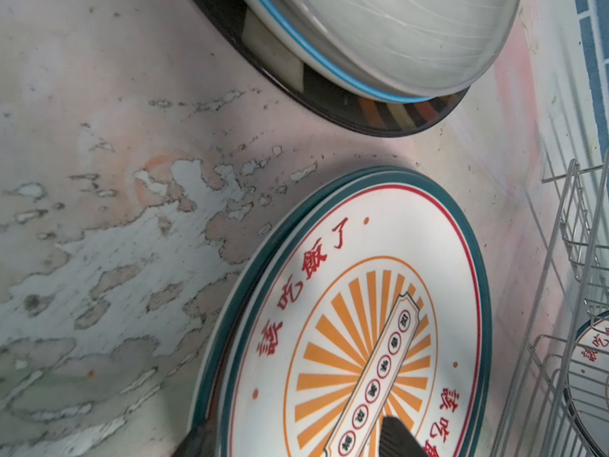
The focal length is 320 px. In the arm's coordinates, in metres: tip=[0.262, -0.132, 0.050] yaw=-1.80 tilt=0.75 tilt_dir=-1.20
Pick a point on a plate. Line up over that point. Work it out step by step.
Plate: at (370, 291)
Spot straight below the gripper: (250, 399)
Error right in the image ≈ 0.069 m
Error up in the image ≈ 0.026 m
Image right, in the arm's axes = (cos(yaw), sin(yaw)) = (cos(-1.80), sin(-1.80)) = (-0.227, -0.974)
Image up, in the arm's axes = (-sin(yaw), cos(yaw)) = (0.974, -0.227)
Move = error right · image right + error up · image up = 0.069 · (-0.227, -0.974) + 0.026 · (0.974, -0.227) = (0.010, -0.073) m
Goal = tip + move = (0.262, -0.132) + (0.010, -0.073) = (0.272, -0.205) m
Length of the move = √(0.010² + (-0.073)²) = 0.074 m
Already lined up (within 0.02 m)? 0.074 ≥ 0.02, so no
